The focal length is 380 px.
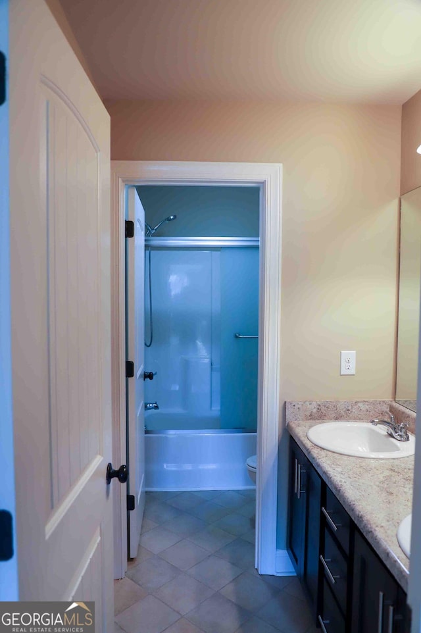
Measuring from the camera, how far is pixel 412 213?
1923mm

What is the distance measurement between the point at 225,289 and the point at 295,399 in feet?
5.53

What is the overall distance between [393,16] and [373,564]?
1814 millimetres

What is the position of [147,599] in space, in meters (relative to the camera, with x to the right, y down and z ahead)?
(-0.31, 1.40, 1.89)

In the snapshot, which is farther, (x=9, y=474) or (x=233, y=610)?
(x=233, y=610)

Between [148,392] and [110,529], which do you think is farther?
[148,392]

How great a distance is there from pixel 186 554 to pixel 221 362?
1.66 m

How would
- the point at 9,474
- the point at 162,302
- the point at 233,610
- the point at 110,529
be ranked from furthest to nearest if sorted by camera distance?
the point at 162,302 → the point at 233,610 → the point at 110,529 → the point at 9,474

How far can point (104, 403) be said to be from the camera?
126 cm

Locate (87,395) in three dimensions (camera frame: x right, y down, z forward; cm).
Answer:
(-34, 22, 107)

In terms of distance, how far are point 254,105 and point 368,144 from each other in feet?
2.07

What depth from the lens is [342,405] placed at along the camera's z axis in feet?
6.72

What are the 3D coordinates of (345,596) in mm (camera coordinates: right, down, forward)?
(455, 942, 1288)

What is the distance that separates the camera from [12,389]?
2.07 feet

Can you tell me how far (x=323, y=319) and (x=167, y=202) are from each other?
2.00m

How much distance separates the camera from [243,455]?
9.93ft

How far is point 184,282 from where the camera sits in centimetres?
360

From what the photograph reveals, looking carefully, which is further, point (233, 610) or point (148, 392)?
point (148, 392)

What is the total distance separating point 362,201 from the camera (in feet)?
6.64

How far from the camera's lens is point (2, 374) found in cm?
62

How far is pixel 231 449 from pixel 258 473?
37.4 inches

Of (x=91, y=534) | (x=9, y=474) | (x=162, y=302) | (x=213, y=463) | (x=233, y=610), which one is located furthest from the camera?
(x=162, y=302)

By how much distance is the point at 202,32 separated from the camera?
1.46 meters
